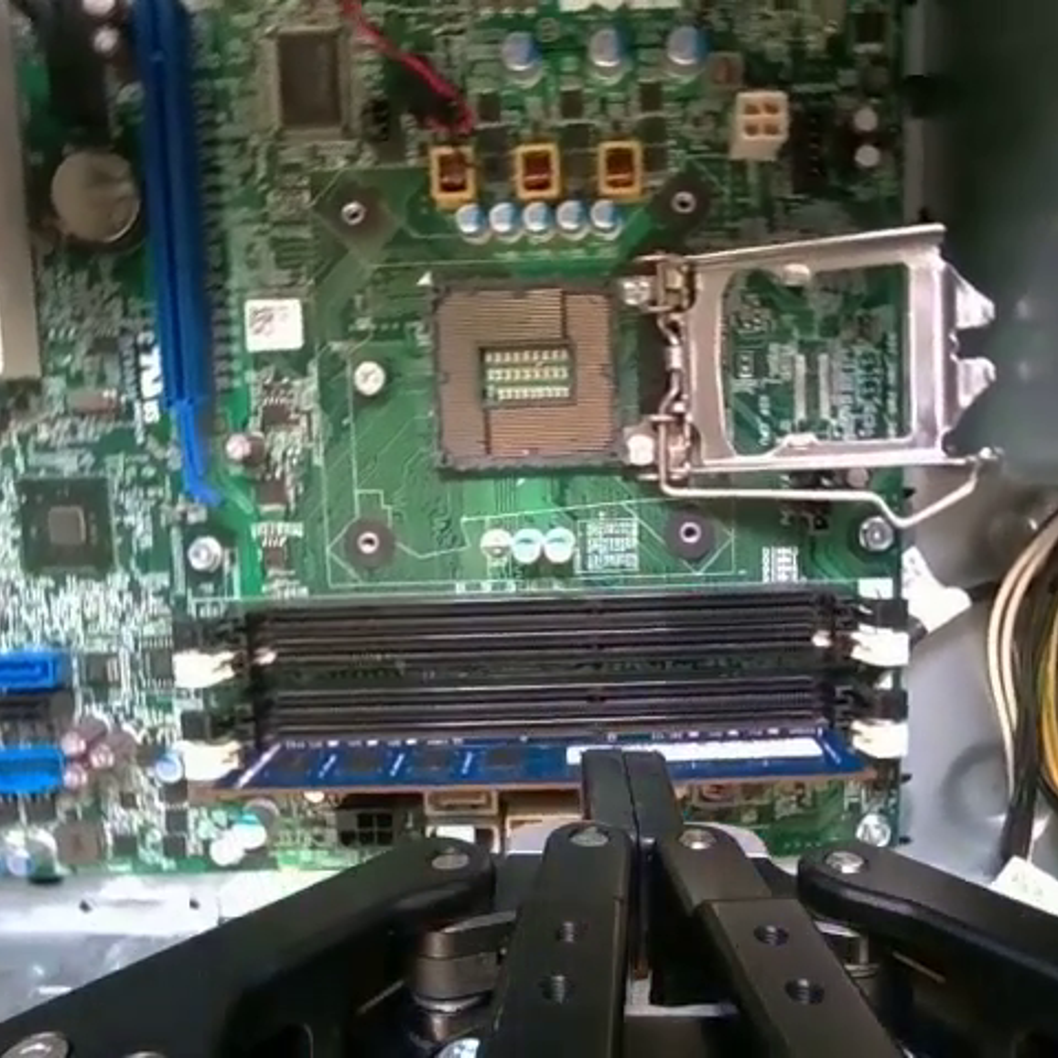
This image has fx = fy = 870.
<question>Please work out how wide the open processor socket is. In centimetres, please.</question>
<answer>~3.9 cm</answer>
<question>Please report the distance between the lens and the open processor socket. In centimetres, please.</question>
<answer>~19.8 cm</answer>
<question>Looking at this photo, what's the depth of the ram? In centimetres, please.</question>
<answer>~18.8 cm</answer>
